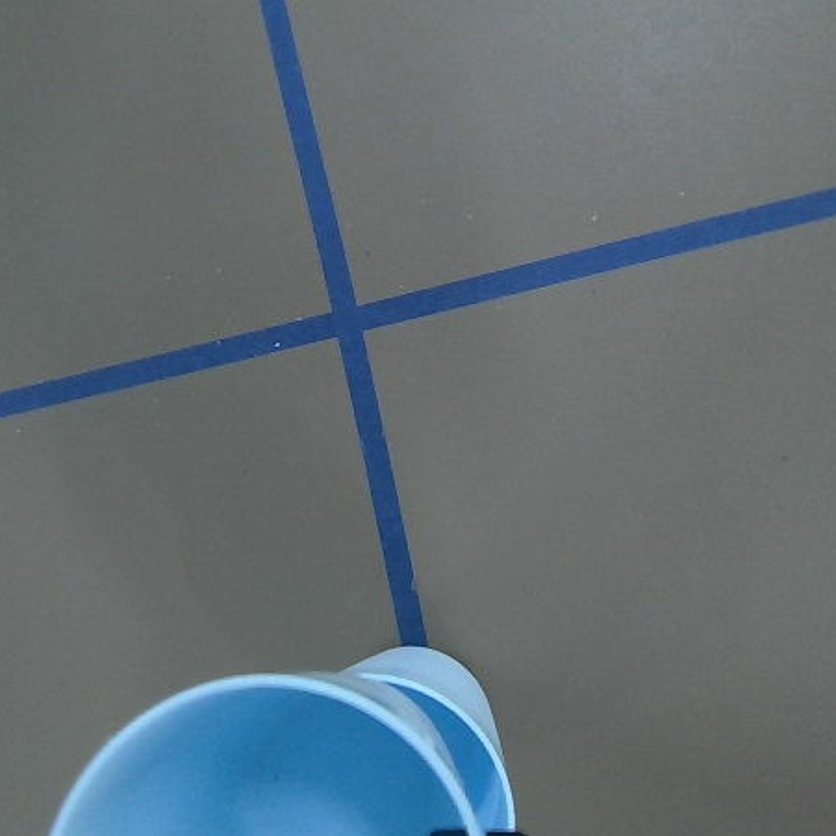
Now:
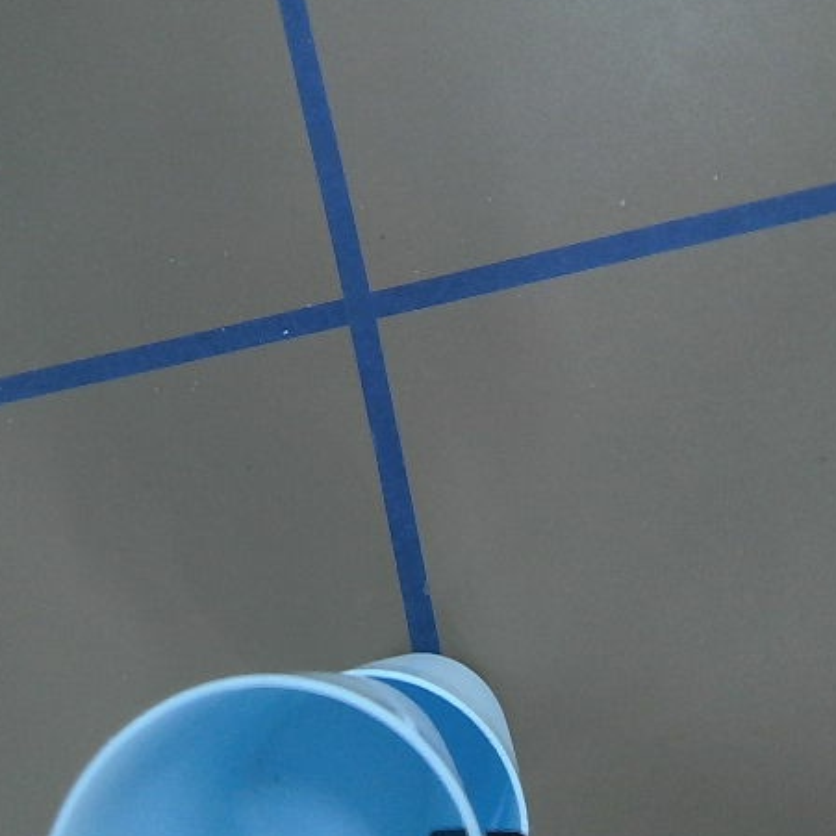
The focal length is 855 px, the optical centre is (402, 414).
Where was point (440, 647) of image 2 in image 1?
[427, 641]
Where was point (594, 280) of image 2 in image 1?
[568, 292]
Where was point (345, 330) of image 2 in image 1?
[334, 342]
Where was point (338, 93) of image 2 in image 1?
[323, 116]
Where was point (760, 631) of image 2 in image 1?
[728, 621]
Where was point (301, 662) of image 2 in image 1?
[296, 657]
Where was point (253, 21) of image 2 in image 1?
[241, 48]
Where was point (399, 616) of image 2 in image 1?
[388, 611]
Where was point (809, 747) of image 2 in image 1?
[774, 730]
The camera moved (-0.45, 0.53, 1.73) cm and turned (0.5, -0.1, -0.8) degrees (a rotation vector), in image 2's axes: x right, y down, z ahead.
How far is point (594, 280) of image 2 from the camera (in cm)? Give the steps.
Match in image 1: (568, 292)
Lens distortion: small
Without the rotation = (568, 292) rotated by (-0.5, 0.1, 0.8) degrees = (571, 302)
Disparity in x = 571 - 594 = -23 px
Pixels from centre = 571 - 402 = 169 px
Depth = (focal length · move right - pixels from centre · move ahead) / disparity = (855 · (-0.45) - 169 · 1.73) / (-23) = (-384.75 - 292.37) / (-23) = -677.12 / (-23) = 29.4 cm
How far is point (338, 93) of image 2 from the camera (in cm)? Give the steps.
Match in image 1: (323, 116)
Lens distortion: small
Without the rotation = (323, 116) rotated by (-0.5, 0.1, 0.8) degrees = (329, 123)
Disparity in y = 123 - 93 = 30 px
Pixels from centre = 123 - 414 = -291 px
Depth = (focal length · move down - pixels from centre · move ahead) / disparity = (855 · 0.53 - (-291) · 1.73) / 30 = (453.15 - (-503.43)) / 30 = 956.58 / 30 = 31.9 cm
